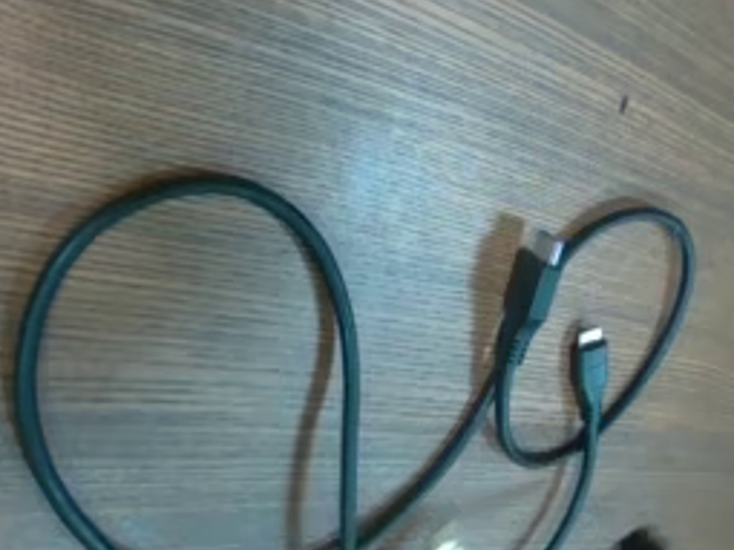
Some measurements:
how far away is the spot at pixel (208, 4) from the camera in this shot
The spot at pixel (208, 4) sits about 24.1 cm away.
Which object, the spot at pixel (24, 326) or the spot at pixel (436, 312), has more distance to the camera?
My answer is the spot at pixel (436, 312).
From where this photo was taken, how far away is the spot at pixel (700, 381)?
It's 47.0 cm away.
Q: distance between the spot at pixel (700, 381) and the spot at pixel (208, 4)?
I'd say 33.5 cm.
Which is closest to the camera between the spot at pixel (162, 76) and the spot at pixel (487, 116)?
The closer one is the spot at pixel (162, 76).
